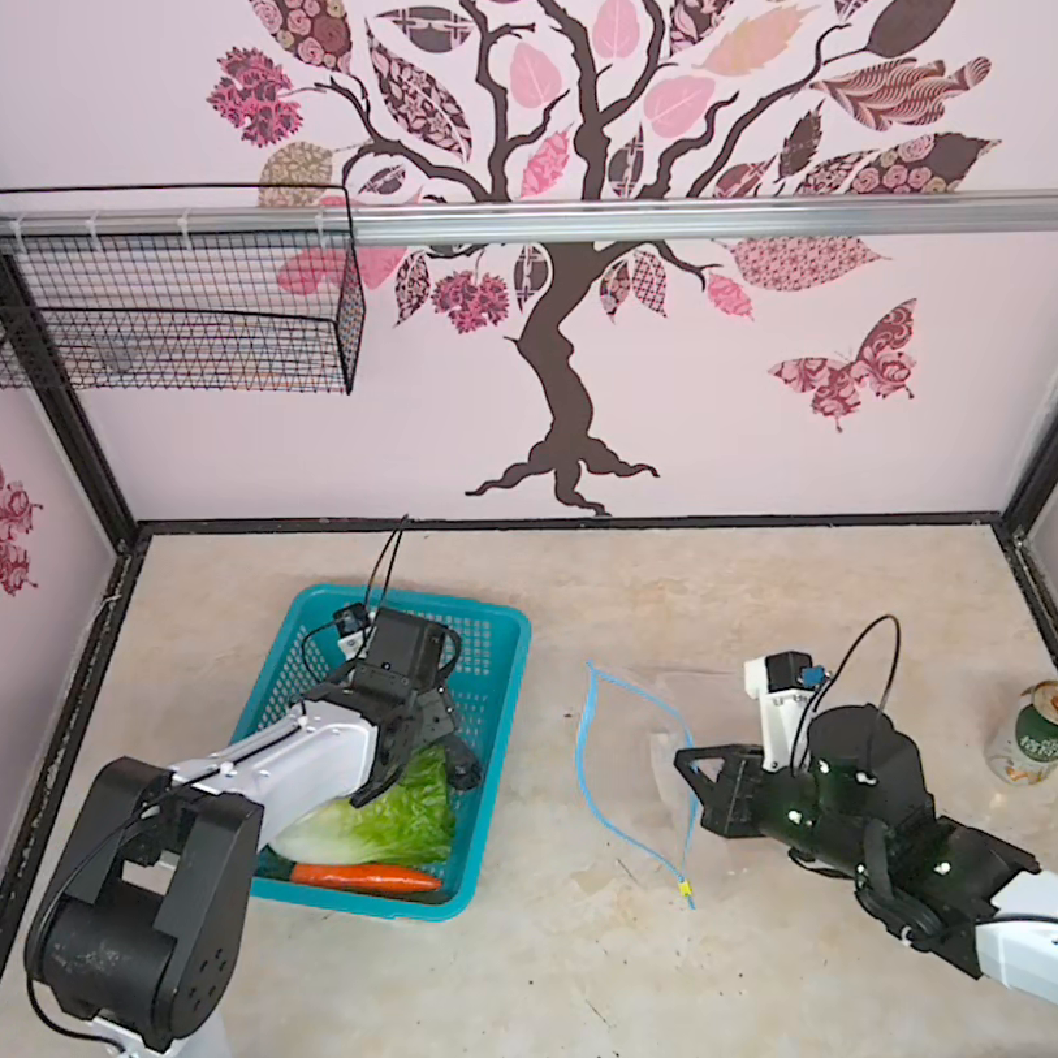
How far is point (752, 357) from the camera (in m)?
1.104
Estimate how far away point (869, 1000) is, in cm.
85.7
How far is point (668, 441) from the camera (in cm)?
119.8
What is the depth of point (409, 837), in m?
0.878
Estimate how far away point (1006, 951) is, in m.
0.557
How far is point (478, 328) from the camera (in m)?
1.072
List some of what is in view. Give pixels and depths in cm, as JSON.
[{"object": "green drink can", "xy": [1043, 724], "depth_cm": 91.6}, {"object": "black wire basket", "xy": [128, 292], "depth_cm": 96.5}]
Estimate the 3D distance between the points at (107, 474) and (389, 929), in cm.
68.7
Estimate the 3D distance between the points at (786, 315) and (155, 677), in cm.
83.5
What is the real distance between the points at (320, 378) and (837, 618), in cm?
66.5
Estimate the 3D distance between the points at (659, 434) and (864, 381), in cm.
25.4
